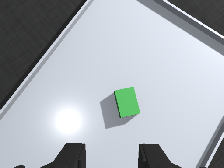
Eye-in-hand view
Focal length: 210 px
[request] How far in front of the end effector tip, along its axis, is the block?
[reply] 3.4 inches.
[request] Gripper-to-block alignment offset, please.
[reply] 0.5 inches right / 0.1 inches up.
